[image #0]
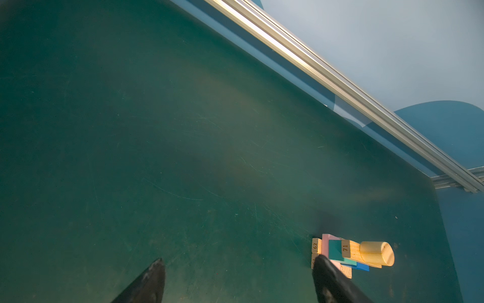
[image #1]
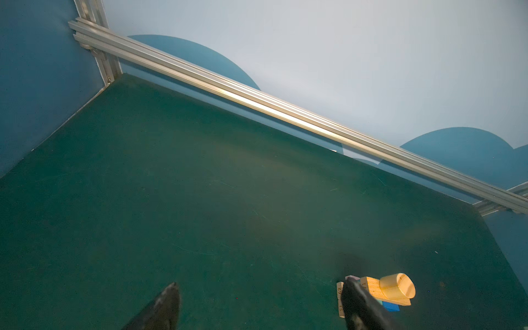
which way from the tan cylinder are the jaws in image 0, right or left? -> left
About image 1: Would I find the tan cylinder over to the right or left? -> right
